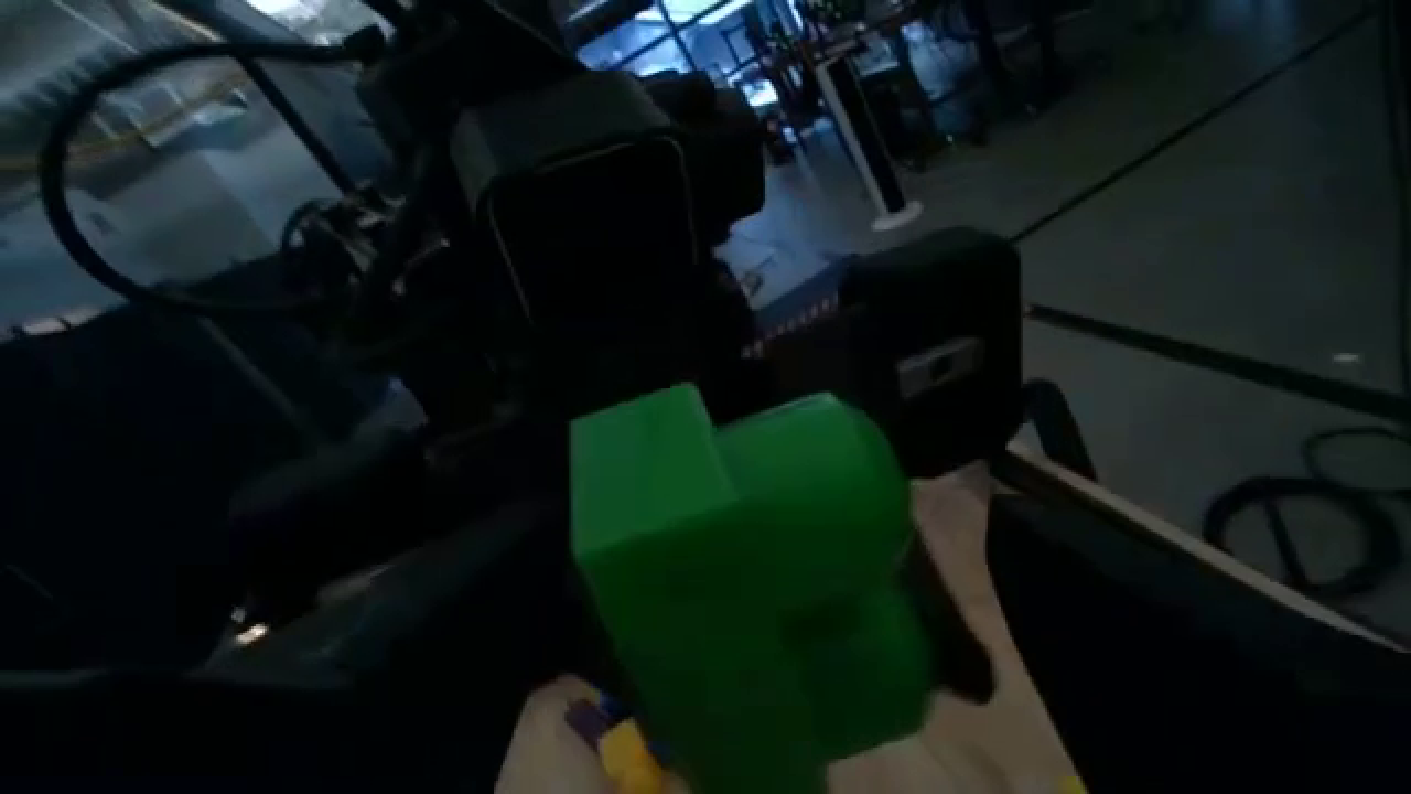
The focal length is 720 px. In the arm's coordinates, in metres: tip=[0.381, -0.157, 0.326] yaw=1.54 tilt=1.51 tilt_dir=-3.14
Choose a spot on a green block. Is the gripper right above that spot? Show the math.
Green block: at (741, 519)
Spot straight below the gripper: (781, 524)
Error right in the image ≈ 0.002 m
Error up in the image ≈ -0.024 m
Image right, in the arm's axes = (cos(yaw), sin(yaw)) = (cos(1.54), sin(1.54)) = (0.031, 1.000)
Image up, in the arm's axes = (-sin(yaw), cos(yaw)) = (-1.000, 0.031)
Move = error right × image right + error up × image up = 0.002 × (0.031, 1.000) + (-0.024) × (-1.000, 0.031) = (0.024, 0.001) m
New position = tip + move = (0.381, -0.157) + (0.024, 0.001) = (0.405, -0.156) m
Distance to move = √(0.024² + 0.001²) = 0.024 m
Lined up (within 0.02 m)? 0.024 ≥ 0.02, so no
